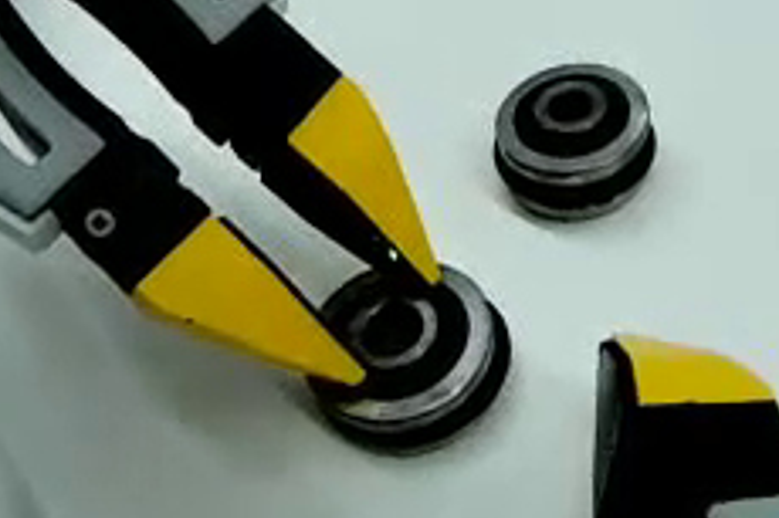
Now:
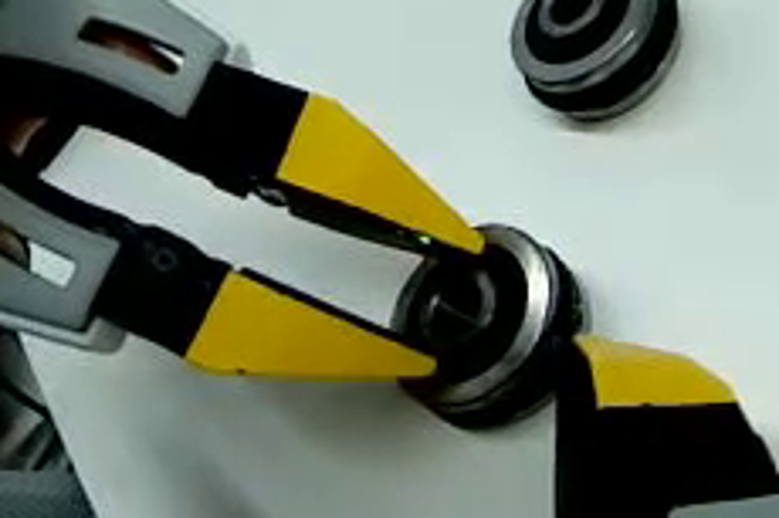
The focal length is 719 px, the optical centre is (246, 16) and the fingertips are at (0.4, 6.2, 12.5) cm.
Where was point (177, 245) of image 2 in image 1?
[165, 168]
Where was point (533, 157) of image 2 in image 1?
[476, 225]
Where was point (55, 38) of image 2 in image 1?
out of view
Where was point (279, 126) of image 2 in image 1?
[304, 92]
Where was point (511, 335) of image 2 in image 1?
[442, 370]
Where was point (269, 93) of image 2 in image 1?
[304, 56]
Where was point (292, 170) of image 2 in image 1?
[304, 138]
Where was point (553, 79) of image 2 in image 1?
[530, 165]
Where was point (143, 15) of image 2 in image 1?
out of view
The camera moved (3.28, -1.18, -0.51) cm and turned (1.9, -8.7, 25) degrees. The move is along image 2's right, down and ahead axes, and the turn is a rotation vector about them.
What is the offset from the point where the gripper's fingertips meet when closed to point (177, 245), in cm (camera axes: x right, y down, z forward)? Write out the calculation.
Same point in image 1: (165, 168)
Lens distortion: small
With the camera's turn undone = (165, 168) rotated by (-1.9, 8.7, -25) degrees = (349, 189)
Shift in x = 349 - 177 = 172 px
Pixels from centre = 349 - 246 = 103 px
Depth = (focal length × move right - pixels from centre × move ahead) / shift = (719 × 3.28 - 103 × (-0.51)) / 172 = (2358.32 - (-52.53)) / 172 = 2410.85 / 172 = 14.0 cm
Right of the camera ≈ -1.4 cm
Down from the camera ≈ 4.6 cm
Offset = (right, down, depth) - fingertips = (-1.4, 4.6, 14.0) - (0.4, 6.2, 12.5) = (-1.8, -1.6, 1.5) cm
Would the fingertips close on that exact spot? maybe
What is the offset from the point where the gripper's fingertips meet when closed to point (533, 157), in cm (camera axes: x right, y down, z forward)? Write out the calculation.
Same point in image 1: (476, 225)
Lens distortion: noticeable, but triangulation still works here
With the camera's turn undone = (476, 225) rotated by (-1.9, 8.7, -25) degrees = (683, 115)
Shift in x = 683 - 533 = 150 px
Pixels from centre = 683 - 246 = 437 px
Depth = (focal length × move right - pixels from centre × move ahead) / shift = (719 × 3.28 - 437 × (-0.51)) / 150 = (2358.32 - (-222.87)) / 150 = 2581.19 / 150 = 17.2 cm
Right of the camera ≈ 7.4 cm
Down from the camera ≈ 3.6 cm
Offset = (right, down, depth) - fingertips = (7.4, 3.6, 17.2) - (0.4, 6.2, 12.5) = (7.0, -2.6, 4.7) cm
Would the fingertips close on that exact spot? no
